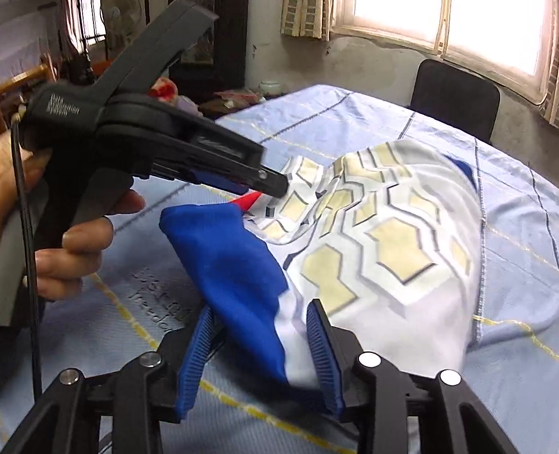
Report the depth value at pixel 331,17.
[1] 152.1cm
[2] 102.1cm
[2]
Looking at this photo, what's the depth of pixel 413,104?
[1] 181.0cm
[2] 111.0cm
[2]
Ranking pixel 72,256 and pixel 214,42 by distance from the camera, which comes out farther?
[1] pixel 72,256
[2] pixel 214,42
[2]
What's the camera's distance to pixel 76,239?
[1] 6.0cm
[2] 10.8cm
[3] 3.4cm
[2]
